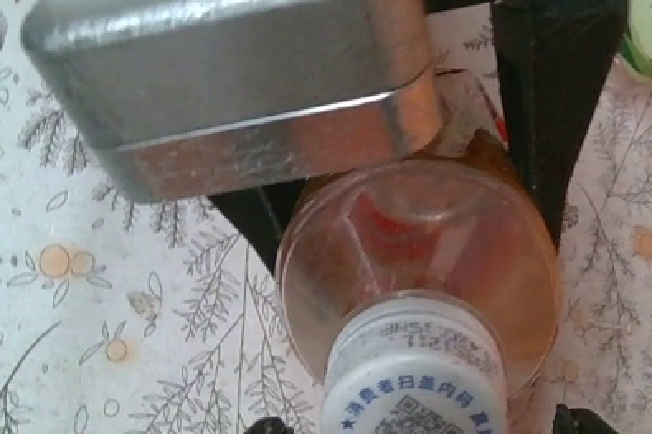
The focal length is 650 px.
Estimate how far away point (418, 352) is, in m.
0.093
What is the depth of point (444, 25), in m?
0.345
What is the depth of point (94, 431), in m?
0.246
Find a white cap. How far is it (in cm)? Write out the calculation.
Pixel: (415, 410)
Endpoints: (325, 390), (506, 410)
Span in pixels = √((506 − 325)² + (410 − 390)²) = 182 px
Actual span ≈ 2.7 cm
Distance = focal length × actual span / span in pixels = 650 × 2.7 / 182 = 9.6 cm
